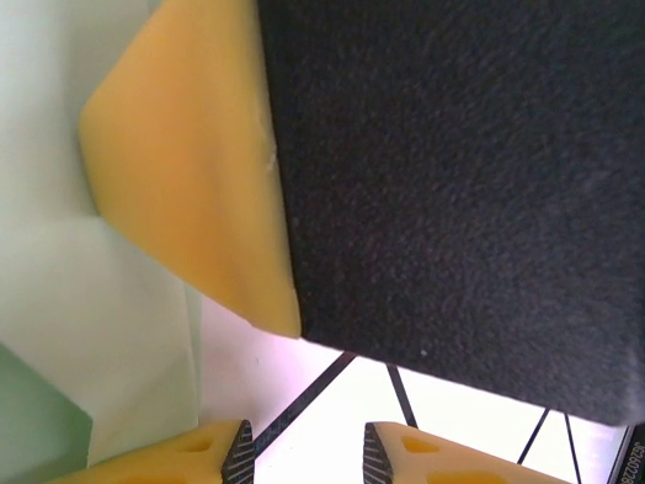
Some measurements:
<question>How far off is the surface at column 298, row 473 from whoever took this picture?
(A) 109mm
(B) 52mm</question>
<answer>(A)</answer>
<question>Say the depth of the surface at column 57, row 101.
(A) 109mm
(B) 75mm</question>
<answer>(B)</answer>
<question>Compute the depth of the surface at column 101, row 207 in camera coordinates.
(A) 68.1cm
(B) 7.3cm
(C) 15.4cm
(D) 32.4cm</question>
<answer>(B)</answer>
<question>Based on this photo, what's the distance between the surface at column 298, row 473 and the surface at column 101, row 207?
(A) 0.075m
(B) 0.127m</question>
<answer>(A)</answer>
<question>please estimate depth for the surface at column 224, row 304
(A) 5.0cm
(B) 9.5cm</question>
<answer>(A)</answer>
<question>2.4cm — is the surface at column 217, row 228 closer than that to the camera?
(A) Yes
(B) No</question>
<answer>(B)</answer>
